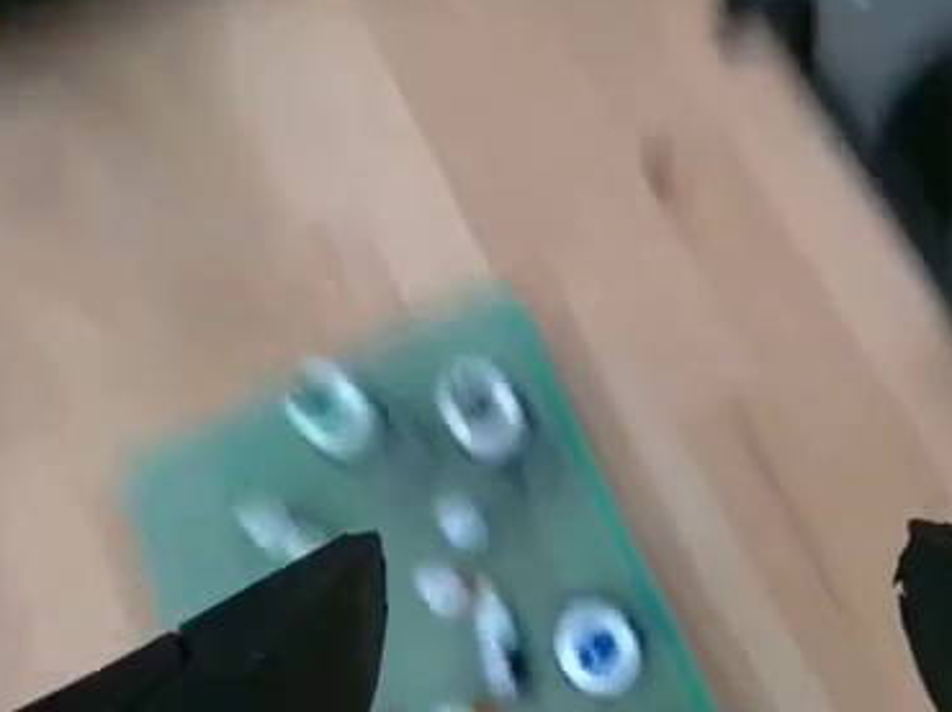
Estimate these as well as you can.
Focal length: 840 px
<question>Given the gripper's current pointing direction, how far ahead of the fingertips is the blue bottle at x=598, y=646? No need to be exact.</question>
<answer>Looks like 21 cm.</answer>
